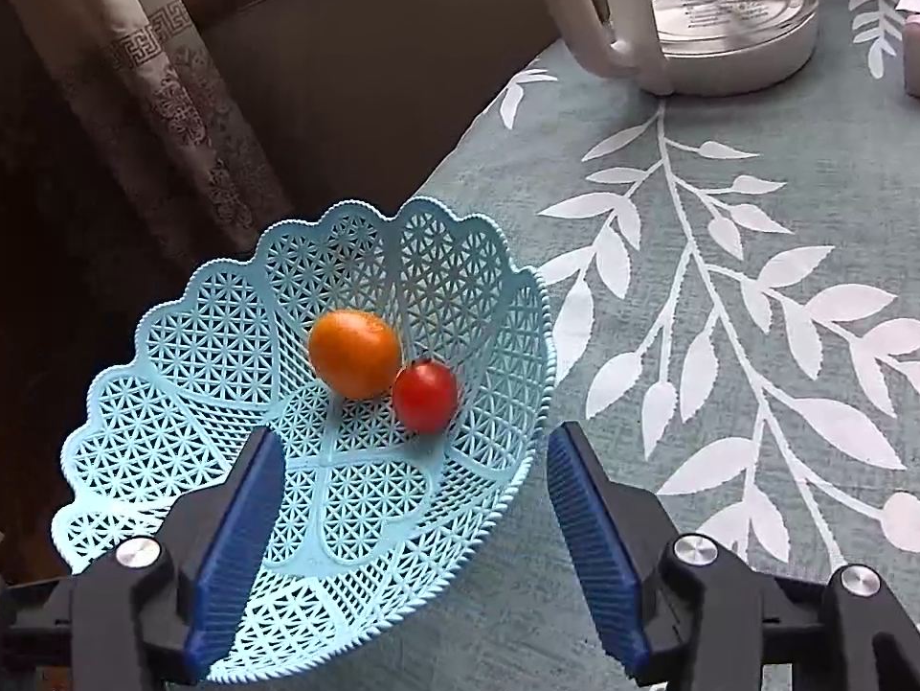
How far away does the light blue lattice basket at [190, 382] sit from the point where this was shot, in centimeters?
27.7 cm
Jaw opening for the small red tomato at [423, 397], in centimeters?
2.6 cm
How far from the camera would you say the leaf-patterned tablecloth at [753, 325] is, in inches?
7.8 in
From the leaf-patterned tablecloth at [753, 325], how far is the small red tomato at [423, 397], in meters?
0.130 m
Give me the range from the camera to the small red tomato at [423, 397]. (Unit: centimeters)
21.7 cm
